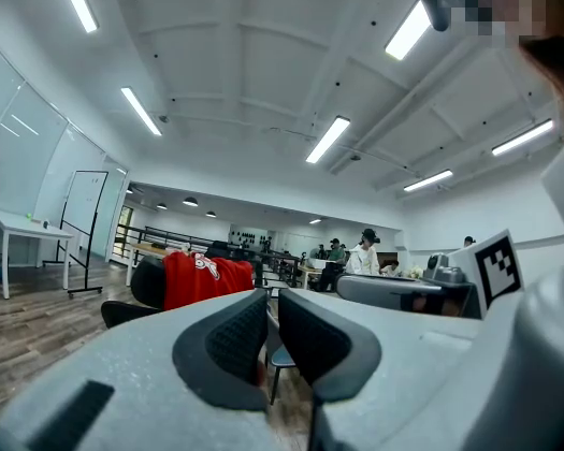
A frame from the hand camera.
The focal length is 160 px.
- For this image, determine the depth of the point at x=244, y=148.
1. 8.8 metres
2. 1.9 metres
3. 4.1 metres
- 3. 4.1 metres
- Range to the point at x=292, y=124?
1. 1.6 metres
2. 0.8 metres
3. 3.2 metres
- 3. 3.2 metres
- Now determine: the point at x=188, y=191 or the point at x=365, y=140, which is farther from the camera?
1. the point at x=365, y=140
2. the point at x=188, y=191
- 2. the point at x=188, y=191
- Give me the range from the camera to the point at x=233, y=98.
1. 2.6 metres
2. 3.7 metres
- 1. 2.6 metres
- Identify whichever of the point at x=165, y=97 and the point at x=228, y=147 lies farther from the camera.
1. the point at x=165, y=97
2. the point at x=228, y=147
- 2. the point at x=228, y=147
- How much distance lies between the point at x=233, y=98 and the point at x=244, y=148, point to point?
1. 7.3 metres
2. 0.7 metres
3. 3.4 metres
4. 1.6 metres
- 4. 1.6 metres
